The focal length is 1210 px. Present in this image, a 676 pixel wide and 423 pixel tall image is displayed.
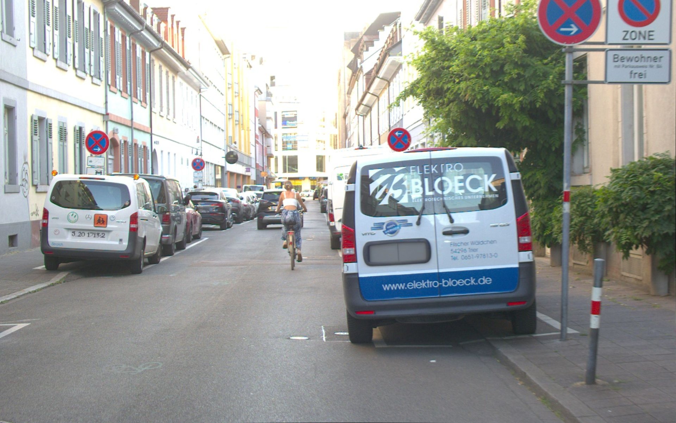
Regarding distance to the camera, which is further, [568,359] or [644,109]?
[644,109]

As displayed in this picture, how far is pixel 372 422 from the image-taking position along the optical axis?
315 inches

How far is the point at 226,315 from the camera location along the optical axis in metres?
14.8

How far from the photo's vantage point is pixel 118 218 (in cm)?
2259

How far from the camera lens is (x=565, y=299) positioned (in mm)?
15267

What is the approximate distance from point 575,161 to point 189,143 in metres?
44.9

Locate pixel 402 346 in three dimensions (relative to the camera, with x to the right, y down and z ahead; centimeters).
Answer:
(65, 136, 1187)

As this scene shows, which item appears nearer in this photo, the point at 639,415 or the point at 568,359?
the point at 639,415

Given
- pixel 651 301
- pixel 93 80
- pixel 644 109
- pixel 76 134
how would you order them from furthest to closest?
1. pixel 93 80
2. pixel 76 134
3. pixel 644 109
4. pixel 651 301

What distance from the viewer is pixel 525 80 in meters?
19.5

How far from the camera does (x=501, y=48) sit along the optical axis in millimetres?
19906

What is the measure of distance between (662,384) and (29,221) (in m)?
22.4

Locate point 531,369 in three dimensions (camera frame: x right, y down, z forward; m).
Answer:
(1.62, 1.34, 10.03)

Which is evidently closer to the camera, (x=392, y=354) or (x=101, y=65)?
(x=392, y=354)

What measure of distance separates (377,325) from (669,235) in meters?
4.55

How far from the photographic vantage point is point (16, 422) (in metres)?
7.94

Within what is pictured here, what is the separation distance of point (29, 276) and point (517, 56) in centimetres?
960

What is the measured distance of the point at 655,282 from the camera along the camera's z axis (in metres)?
15.9

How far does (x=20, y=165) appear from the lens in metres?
28.9

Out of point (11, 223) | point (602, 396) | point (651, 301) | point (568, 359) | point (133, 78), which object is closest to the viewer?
point (602, 396)

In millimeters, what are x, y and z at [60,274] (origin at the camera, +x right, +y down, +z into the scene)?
(-5120, 1234, 22405)

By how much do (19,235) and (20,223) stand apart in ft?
1.43

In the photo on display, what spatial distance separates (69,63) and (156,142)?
17.5 metres
